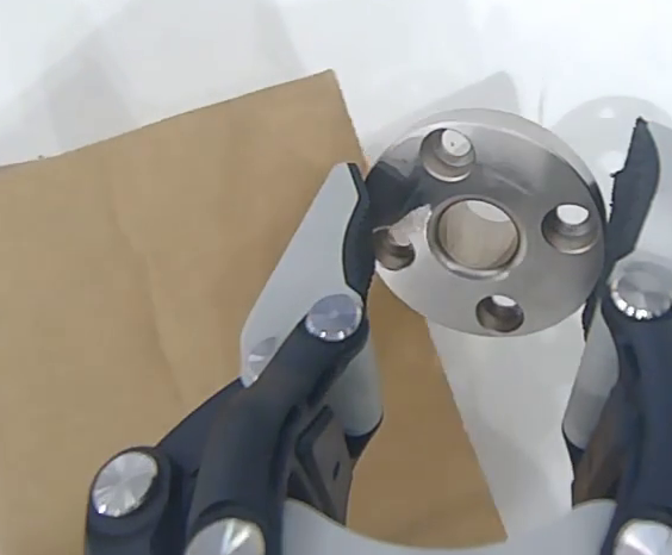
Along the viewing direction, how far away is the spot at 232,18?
27 cm
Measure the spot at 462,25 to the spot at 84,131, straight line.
26 cm
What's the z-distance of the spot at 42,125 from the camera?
39 cm
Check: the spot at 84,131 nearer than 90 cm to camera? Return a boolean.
True
